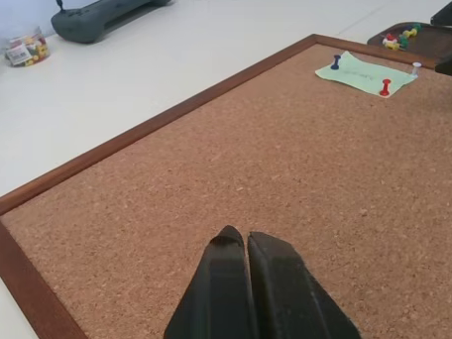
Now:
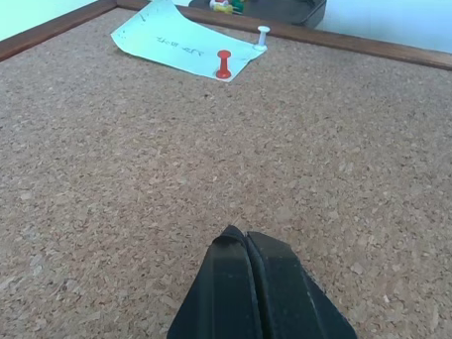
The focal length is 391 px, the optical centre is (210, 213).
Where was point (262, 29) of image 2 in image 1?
[415, 64]
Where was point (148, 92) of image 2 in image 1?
[336, 101]
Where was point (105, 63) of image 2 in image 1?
[310, 83]
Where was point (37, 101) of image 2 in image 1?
[274, 103]
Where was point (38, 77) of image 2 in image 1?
[272, 89]
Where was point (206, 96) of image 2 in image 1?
[371, 106]
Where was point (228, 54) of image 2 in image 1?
[389, 81]
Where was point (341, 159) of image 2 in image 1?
[446, 145]
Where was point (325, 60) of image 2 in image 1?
out of view
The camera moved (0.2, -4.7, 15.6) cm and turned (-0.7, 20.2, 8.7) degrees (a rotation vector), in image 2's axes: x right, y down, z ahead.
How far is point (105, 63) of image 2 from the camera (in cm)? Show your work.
Same point in image 1: (310, 83)
Lens distortion: small
With the camera's turn undone = (310, 83) rotated by (0.7, -20.2, -8.7) degrees = (150, 77)
Disparity in x = 150 - 105 = 45 px
Pixels from centre = 150 - 210 = -60 px
Depth = (focal length · move right - pixels from centre · move ahead) / disparity = (391 · 0.2 - (-60) · 15.6) / 45 = (78.2 - (-936)) / 45 = 1014.2 / 45 = 22.5 cm
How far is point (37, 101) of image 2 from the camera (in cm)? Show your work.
Same point in image 1: (274, 103)
Lens distortion: small
With the camera's turn undone = (274, 103) rotated by (0.7, -20.2, -8.7) degrees = (117, 98)
Disparity in x = 117 - 37 = 80 px
Pixels from centre = 117 - 210 = -93 px
Depth = (focal length · move right - pixels from centre · move ahead) / disparity = (391 · 0.2 - (-93) · 15.6) / 80 = (78.2 - (-1450.8)) / 80 = 1529 / 80 = 19.1 cm
